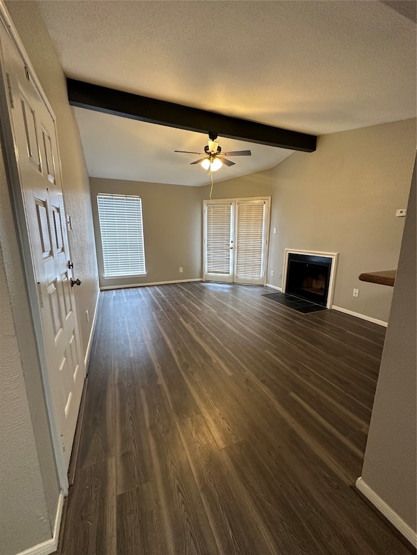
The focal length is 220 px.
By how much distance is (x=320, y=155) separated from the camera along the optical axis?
379 cm

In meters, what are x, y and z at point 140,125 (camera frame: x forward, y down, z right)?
(2.91, -2.01, -0.90)

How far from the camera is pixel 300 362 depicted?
2.31 meters

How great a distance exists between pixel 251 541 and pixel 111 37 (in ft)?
10.4

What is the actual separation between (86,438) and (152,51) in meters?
2.93

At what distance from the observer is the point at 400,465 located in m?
0.98

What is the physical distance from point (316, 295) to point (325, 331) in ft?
4.74

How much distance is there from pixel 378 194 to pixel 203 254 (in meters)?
3.87

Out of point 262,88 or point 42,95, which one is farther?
point 262,88

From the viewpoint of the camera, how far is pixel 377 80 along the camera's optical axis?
2.05 meters

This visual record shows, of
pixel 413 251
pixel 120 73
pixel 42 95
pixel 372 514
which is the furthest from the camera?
pixel 120 73

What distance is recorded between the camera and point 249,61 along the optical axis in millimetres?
1869

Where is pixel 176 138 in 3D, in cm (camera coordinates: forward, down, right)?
(332, -210, -49)

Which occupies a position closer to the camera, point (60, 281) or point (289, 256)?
point (60, 281)

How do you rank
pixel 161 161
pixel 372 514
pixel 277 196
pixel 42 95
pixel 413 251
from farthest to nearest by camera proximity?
pixel 277 196 → pixel 161 161 → pixel 42 95 → pixel 372 514 → pixel 413 251

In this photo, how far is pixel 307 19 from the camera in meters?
1.50

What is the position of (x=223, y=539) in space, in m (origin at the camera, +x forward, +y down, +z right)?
(0.98, 1.16, 0.07)

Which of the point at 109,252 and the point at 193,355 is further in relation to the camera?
the point at 109,252

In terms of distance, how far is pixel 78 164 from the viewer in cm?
274

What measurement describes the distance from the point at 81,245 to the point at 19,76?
1.77 meters

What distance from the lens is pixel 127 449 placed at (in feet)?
4.52

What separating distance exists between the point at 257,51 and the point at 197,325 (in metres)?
2.96

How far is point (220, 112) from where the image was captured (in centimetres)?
283
